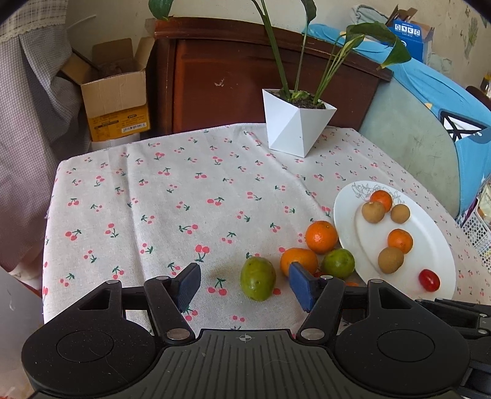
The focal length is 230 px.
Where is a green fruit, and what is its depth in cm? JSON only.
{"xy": [258, 275], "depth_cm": 16.0}
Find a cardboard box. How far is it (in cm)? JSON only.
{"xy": [113, 85], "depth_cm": 30.7}
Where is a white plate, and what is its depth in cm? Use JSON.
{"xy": [364, 238], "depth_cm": 23.0}
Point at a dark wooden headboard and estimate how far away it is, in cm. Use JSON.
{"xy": [214, 65], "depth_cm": 26.0}
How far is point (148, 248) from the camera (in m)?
0.181
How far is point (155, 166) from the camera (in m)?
0.259
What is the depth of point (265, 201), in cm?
24.8
